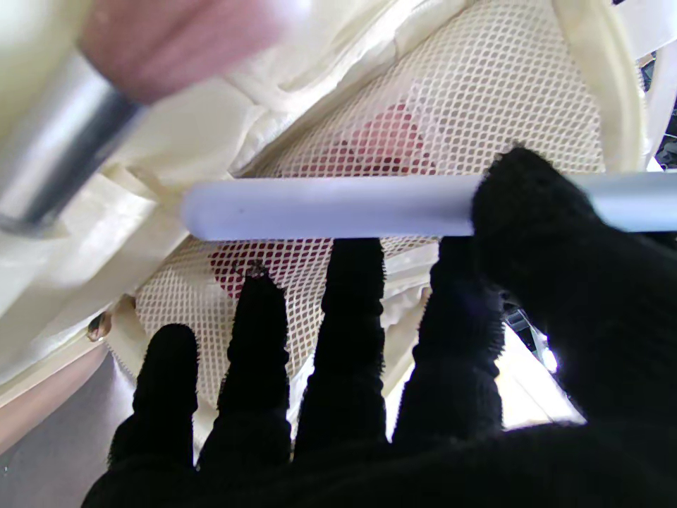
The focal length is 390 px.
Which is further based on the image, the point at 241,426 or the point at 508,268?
the point at 241,426

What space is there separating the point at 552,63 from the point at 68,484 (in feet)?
1.432

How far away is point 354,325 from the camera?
0.386 feet

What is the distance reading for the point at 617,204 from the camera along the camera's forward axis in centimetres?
10.3

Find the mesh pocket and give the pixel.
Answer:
(491, 120)

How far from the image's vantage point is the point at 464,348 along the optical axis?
0.105 meters

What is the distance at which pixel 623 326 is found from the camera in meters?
0.056

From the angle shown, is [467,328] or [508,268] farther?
[467,328]

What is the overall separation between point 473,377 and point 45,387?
394mm

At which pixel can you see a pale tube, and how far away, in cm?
(336, 208), 9.5 cm

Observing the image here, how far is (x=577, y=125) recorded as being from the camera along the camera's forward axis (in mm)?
158

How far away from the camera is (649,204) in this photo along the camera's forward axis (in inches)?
4.10

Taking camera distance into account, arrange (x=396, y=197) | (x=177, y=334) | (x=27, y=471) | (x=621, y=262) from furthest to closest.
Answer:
(x=27, y=471), (x=177, y=334), (x=396, y=197), (x=621, y=262)

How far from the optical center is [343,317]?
4.66 inches

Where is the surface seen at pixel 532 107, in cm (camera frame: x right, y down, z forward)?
(7.4, -5.6, 15.3)

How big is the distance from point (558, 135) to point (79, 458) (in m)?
0.421

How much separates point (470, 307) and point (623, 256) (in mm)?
51

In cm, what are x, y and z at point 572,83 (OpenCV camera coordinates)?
(9.1, -6.6, 15.6)

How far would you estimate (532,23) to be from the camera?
149 millimetres
